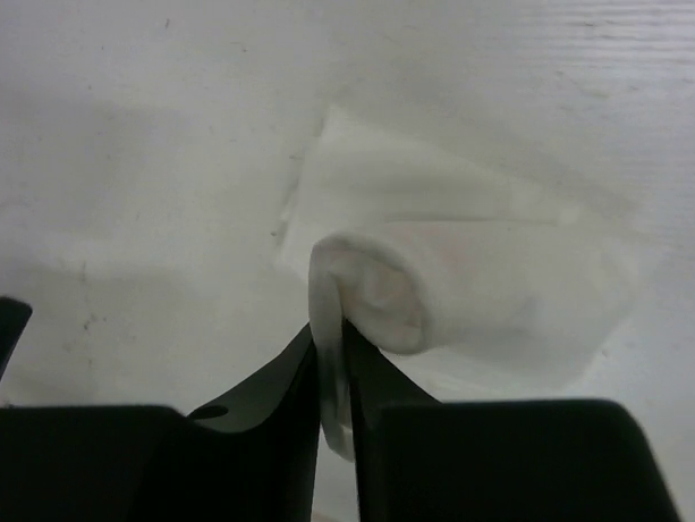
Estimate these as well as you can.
In this image, the depth of pixel (558, 39) is roughly 19 cm.
Of pixel (308, 92) and pixel (330, 351), the lower depth value goes to pixel (330, 351).
The estimated distance from pixel (95, 126) to pixel (330, 351) is 27 cm.
Measured from the camera, pixel (446, 210) is 23 cm away.
The depth at pixel (95, 126) is 31 cm.
Looking through the camera, pixel (344, 412) is about 12 cm away.
Pixel (446, 210) and pixel (344, 412) sit about 14 cm from each other.
Measured from the camera, pixel (524, 110) is 21 cm away.
